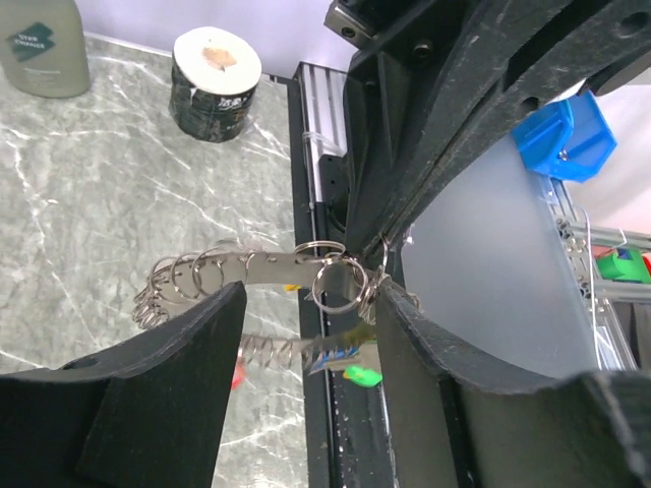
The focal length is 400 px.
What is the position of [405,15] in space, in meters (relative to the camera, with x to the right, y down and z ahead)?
(0.030, -0.084, 0.144)

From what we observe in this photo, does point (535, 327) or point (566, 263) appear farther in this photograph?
point (566, 263)

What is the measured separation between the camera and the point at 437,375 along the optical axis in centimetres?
7.0

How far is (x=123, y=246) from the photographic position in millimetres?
440

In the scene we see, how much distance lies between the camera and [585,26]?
10.8 centimetres

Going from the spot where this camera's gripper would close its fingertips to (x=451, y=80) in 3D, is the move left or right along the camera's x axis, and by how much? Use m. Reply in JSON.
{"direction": "right", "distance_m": 0.045}

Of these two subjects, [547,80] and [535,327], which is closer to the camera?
[547,80]

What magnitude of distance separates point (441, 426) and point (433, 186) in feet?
0.324

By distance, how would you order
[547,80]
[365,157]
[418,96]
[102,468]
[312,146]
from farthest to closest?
[312,146], [365,157], [418,96], [547,80], [102,468]

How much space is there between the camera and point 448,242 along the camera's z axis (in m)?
0.632

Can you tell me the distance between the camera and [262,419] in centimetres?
42.2

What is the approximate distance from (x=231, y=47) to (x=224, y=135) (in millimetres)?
109

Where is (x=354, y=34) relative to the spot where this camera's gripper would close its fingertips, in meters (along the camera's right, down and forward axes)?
(0.018, -0.105, 0.013)

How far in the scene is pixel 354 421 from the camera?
1.502 ft

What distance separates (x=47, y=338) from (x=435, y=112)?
413 millimetres

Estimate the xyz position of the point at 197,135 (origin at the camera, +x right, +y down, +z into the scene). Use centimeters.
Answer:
(-16.7, -14.7, 52.5)

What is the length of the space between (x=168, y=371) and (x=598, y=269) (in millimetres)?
885

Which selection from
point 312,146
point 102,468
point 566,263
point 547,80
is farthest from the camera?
point 566,263

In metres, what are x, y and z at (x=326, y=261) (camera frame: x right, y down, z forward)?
(0.001, 0.007, 0.173)

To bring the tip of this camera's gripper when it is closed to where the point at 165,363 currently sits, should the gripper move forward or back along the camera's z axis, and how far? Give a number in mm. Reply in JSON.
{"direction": "back", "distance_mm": 72}

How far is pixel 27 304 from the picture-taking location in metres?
0.383

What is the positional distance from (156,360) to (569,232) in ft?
2.777

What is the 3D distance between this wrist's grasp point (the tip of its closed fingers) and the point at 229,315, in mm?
35

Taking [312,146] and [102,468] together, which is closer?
[102,468]

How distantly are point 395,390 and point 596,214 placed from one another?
1714mm

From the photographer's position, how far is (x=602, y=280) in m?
0.726

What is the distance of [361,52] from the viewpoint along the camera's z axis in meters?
0.165
